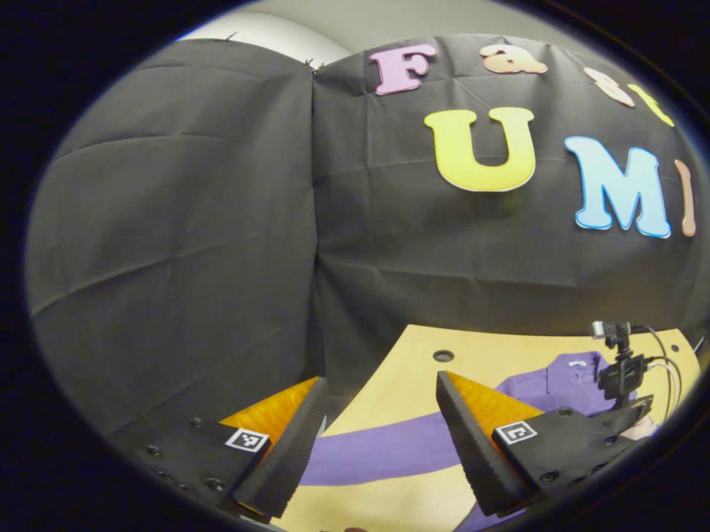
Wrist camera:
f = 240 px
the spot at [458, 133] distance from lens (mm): 642
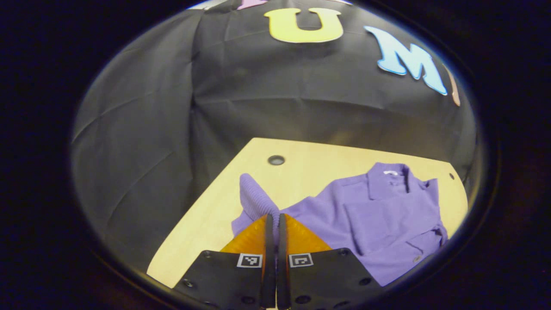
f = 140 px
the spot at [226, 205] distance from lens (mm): 303
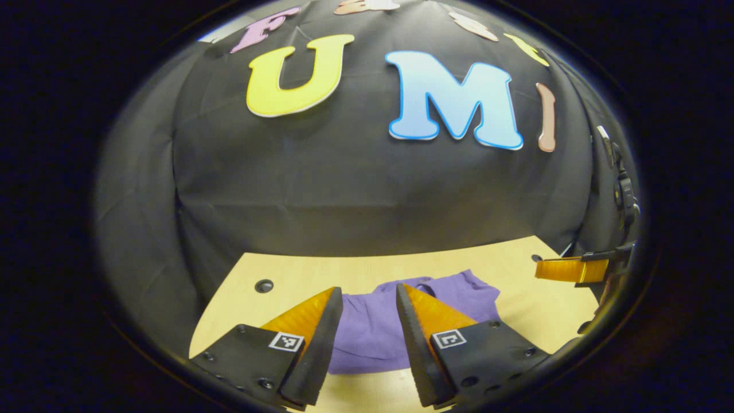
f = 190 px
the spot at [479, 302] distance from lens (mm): 296
